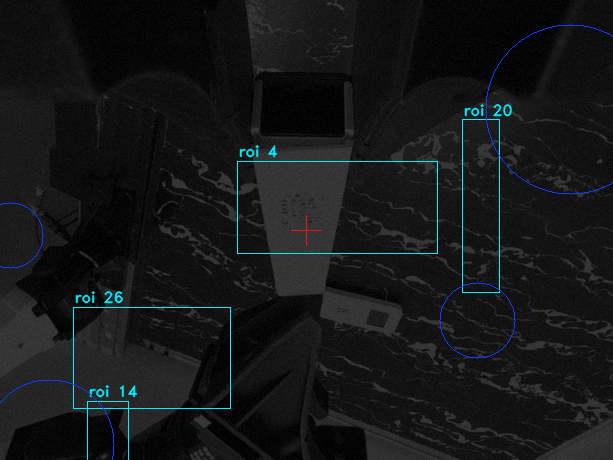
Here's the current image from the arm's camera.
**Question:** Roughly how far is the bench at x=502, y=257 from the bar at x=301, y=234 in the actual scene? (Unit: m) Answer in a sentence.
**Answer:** The segment joining the bench at x=502, y=257 and the bar at x=301, y=234 has a length of 0.383 meters.

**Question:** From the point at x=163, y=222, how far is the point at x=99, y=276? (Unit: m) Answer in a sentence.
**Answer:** The 3D distance between the point at x=163, y=222 and the point at x=99, y=276 comes to 0.105 meters.

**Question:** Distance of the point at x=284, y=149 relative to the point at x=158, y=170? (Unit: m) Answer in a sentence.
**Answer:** Taking depth into account, the point at x=158, y=170 and the point at x=284, y=149 are 0.415 meters apart.

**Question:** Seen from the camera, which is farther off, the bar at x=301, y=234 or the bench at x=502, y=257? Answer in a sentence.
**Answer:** Out of the bar at x=301, y=234 and the bench at x=502, y=257, the one further from the camera is the bench.

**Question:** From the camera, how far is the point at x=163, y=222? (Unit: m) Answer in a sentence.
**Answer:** The range from the camera to the point at x=163, y=222 is 0.539 meters.

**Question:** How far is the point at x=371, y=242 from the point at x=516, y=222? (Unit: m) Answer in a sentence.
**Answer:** In the real scene, the point at x=371, y=242 and the point at x=516, y=222 are separated by 0.158 meters, point to point.

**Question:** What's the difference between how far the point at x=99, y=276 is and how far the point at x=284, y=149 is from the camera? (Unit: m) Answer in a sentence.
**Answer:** Along the optical axis, the point at x=99, y=276 is offset behind the point at x=284, y=149 by 0.407 meters.

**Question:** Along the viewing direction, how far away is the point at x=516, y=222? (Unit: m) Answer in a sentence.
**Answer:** The distance from the camera to the point at x=516, y=222 is 0.444 meters.

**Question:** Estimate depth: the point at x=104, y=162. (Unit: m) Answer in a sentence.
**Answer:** The point at x=104, y=162 lies at roughly 0.498 meters from the camera.

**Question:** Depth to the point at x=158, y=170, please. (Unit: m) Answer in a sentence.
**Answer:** The distance from the camera to the point at x=158, y=170 is 0.490 meters.

